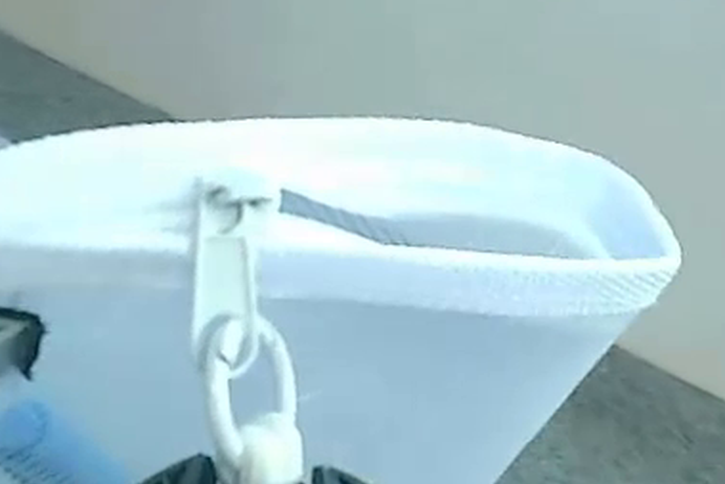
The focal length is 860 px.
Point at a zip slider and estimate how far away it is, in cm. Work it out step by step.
Location: (236, 205)
Edge pixels: (230, 377), (240, 173)
Apparent span = √((240 − 230)² + (377 − 173)²) = 204 px
Physical span ≈ 3.0 cm
Depth = focal length × physical span / apparent span = 860 × 3.0 / 204 = 12.6 cm
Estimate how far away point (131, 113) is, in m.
0.598
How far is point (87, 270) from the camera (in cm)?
12.4
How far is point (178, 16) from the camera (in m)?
0.574
